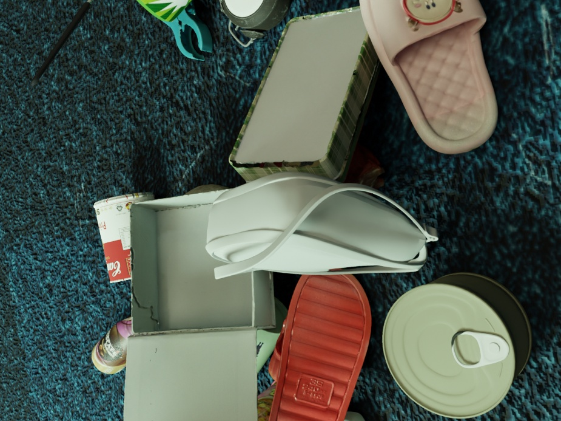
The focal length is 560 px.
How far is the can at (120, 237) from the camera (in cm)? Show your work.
Opposite edges: (123, 195), (123, 281)
Real size: about 12.6 cm
Apparent size = 281 - 195 = 86 px
Depth = focal length * real size / apparent size = 560 * 12.6 / 86 = 82.0 cm
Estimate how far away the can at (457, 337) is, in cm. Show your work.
Opposite edges: (382, 345), (531, 345)
Real size: about 14.7 cm
Apparent size = 531 - 382 = 149 px
Depth = focal length * real size / apparent size = 560 * 14.7 / 149 = 55.2 cm
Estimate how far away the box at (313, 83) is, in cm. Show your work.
Opposite edges: (357, 7), (245, 180)
Real size: about 20.9 cm
Apparent size = sqrt((357 - 245)^2 + (180 - 7)^2) = 206 px
Depth = focal length * real size / apparent size = 560 * 20.9 / 206 = 56.8 cm
